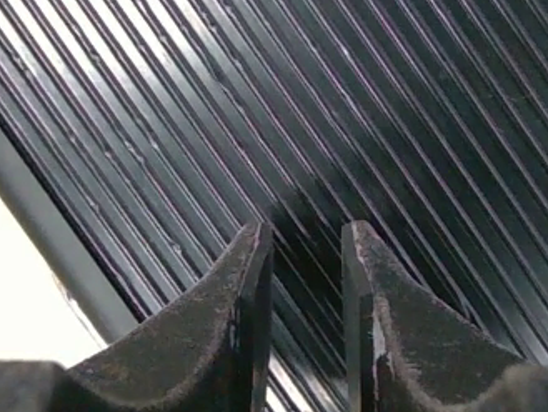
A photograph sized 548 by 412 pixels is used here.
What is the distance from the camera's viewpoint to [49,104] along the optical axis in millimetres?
160

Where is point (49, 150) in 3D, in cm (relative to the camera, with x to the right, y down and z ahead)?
(-4.9, -1.2, 16.2)

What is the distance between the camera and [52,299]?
0.241 m

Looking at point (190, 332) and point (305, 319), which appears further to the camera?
point (305, 319)

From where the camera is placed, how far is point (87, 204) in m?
0.164

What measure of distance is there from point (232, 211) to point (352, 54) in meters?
0.042

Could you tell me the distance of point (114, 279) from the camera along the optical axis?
167mm

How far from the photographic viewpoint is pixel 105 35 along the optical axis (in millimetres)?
154

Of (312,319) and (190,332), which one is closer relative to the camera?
(190,332)

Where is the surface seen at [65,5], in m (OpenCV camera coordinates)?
(-0.044, -0.043, 0.154)

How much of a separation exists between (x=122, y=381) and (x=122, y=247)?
9.3cm

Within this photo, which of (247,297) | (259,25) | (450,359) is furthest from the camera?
(259,25)

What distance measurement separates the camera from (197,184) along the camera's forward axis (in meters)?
0.159

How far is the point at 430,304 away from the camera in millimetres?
99

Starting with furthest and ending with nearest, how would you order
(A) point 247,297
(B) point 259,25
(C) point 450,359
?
(B) point 259,25 → (A) point 247,297 → (C) point 450,359

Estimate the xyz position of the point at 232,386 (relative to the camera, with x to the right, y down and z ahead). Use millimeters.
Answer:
(-5, 22, 92)

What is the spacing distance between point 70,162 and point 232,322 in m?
0.081

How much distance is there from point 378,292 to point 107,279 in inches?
3.27

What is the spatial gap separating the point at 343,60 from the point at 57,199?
0.071 metres

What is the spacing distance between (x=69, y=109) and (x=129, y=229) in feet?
0.096

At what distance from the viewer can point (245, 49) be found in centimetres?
15.0

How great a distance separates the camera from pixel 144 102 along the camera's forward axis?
6.14 inches
